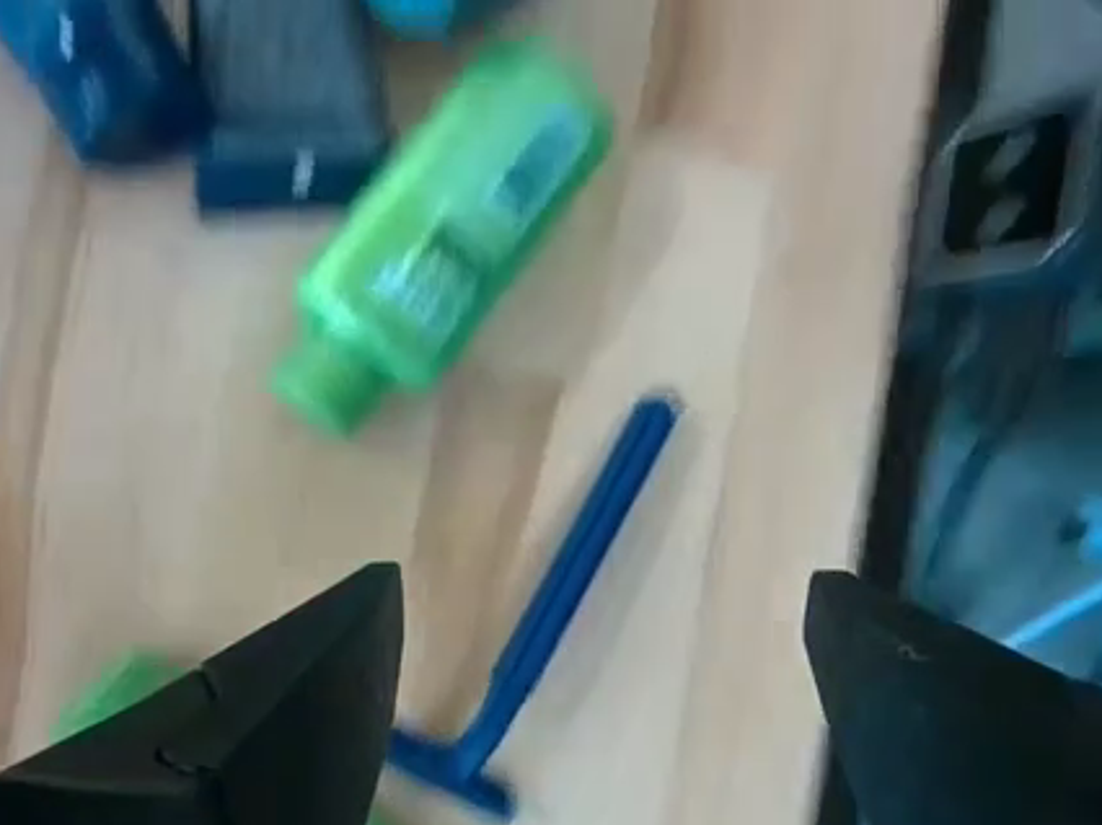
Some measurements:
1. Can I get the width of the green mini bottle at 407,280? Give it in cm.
Just about 3.7 cm.
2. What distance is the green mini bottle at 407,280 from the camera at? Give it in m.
Looks like 0.179 m.
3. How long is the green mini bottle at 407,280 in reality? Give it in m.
I'd put the green mini bottle at 407,280 at 0.098 m.
